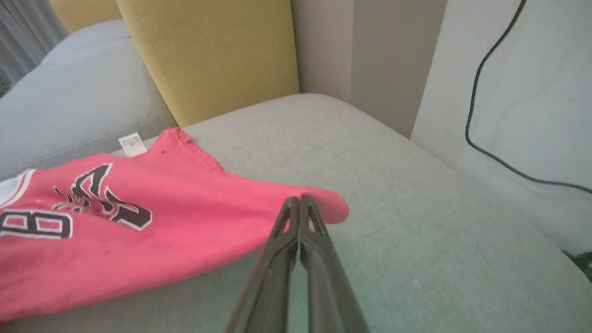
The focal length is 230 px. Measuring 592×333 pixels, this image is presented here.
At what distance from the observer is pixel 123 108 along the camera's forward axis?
522mm

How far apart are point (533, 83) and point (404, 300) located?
1.460ft

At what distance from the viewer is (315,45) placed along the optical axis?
1.561 ft

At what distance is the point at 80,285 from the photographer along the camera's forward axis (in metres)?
0.136

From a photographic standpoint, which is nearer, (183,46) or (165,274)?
(165,274)

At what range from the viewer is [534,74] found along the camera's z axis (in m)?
0.349

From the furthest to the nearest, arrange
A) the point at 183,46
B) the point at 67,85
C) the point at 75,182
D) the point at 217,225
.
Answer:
1. the point at 67,85
2. the point at 183,46
3. the point at 75,182
4. the point at 217,225

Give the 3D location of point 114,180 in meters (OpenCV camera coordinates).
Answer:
(-0.151, -0.004, 0.185)

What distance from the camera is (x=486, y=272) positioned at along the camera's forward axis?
17.6cm

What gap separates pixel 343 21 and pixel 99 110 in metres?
0.564

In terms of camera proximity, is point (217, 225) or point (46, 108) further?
point (46, 108)

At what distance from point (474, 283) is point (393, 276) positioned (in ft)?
0.202

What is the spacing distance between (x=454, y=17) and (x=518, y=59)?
0.162 m

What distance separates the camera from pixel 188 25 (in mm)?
384

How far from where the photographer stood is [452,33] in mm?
462

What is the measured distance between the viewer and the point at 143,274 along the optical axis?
5.45 inches

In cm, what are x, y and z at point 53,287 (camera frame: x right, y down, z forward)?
(-15.5, 6.6, 13.7)

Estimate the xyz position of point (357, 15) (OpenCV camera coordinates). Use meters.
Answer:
(0.101, -0.278, 0.366)

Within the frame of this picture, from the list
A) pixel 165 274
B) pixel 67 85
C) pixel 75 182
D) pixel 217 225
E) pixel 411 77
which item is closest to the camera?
pixel 165 274

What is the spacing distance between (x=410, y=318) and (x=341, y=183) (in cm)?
13.2

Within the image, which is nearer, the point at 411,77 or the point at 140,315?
the point at 140,315

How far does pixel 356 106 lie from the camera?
48.3 cm

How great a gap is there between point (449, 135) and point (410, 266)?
0.511 m
